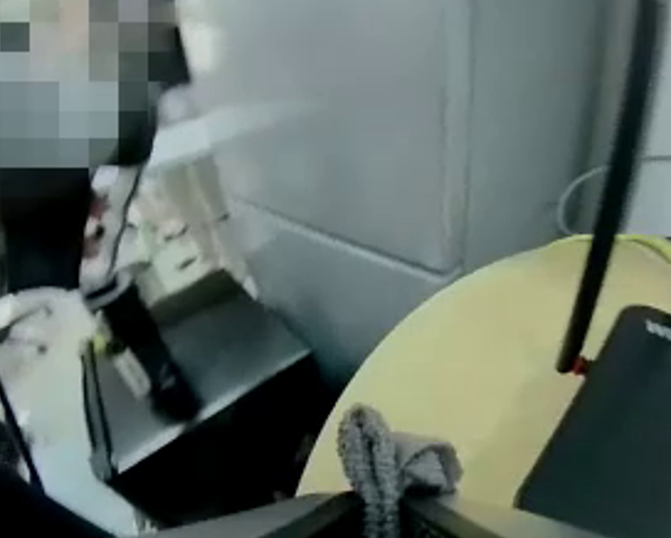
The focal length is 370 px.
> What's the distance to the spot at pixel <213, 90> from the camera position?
57.1 centimeters.
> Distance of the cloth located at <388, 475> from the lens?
9.8 centimeters.
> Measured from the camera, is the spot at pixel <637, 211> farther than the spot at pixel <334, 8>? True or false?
True.
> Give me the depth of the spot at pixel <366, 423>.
10.8 centimeters.
